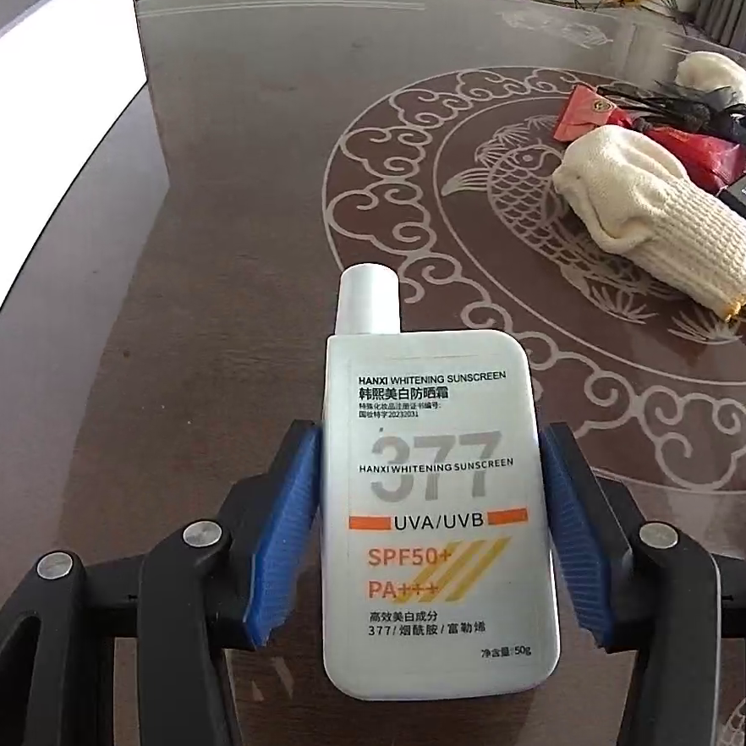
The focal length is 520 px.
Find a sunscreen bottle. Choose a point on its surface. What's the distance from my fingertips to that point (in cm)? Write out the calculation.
Where the fingertips would meet: pixel (424, 439), depth ≈ 13.1 cm
Sunscreen bottle: pixel (433, 527), depth ≈ 10.1 cm
Forward = object depth − fingertip depth = 10.1 − 13.1 = -3.0 cm
Right of the fingertips ≈ 0.2 cm
Down from the fingertips ≈ 1.2 cm
Straight-line distance = √(forward² + right² + down²) = √((-3.0)² + 0.2² + 1.2²) = 3.2 cm
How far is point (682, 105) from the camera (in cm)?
30.6
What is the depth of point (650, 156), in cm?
23.4
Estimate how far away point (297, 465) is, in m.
0.101
